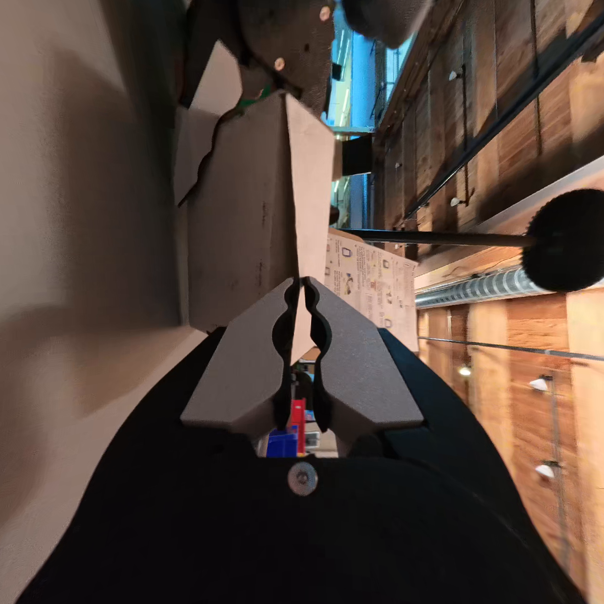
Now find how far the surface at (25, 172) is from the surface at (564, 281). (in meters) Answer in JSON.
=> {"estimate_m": 1.502}
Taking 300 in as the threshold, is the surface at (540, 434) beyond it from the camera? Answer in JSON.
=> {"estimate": false}
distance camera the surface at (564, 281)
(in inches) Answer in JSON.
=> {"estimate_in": 40.7}
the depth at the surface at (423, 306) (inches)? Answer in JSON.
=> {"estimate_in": 153.6}
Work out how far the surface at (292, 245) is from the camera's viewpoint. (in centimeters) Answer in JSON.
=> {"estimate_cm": 16.3}
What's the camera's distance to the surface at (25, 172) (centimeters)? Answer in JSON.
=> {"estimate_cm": 9.2}
